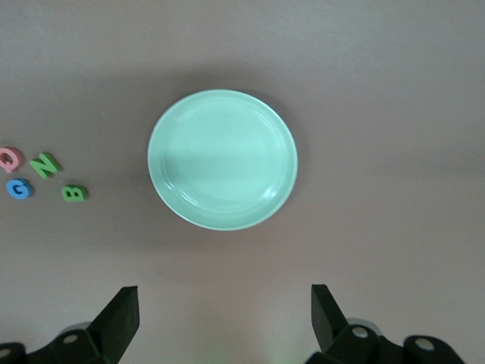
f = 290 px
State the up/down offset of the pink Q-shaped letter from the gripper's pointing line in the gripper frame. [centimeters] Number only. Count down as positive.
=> -6.7
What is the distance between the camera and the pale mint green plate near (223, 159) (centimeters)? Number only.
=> 41.1
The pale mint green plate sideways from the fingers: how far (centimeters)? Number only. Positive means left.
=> 1.6
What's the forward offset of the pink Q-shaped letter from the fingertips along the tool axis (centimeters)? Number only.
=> 27.2
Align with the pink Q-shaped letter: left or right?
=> left
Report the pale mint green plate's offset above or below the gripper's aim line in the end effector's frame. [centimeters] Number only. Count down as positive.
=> -6.3
